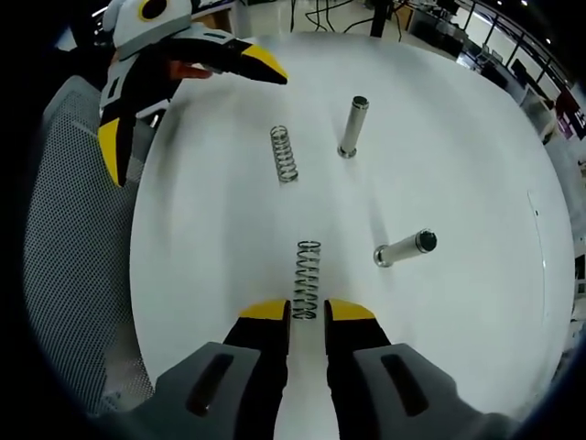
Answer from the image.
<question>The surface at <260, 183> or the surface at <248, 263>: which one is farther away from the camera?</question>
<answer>The surface at <260, 183>.</answer>
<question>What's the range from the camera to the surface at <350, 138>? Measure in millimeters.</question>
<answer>142 mm.</answer>
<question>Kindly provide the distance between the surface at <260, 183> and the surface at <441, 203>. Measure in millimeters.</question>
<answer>163 mm.</answer>
